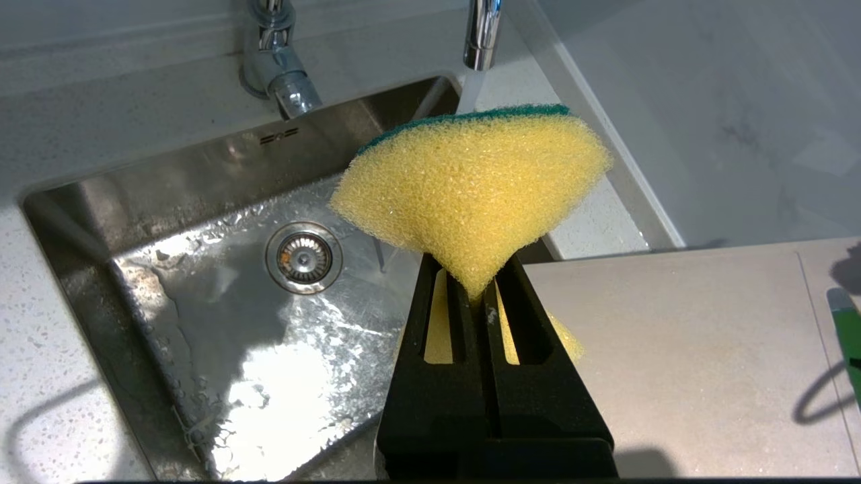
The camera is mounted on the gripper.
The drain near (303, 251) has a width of 10.8 centimetres.
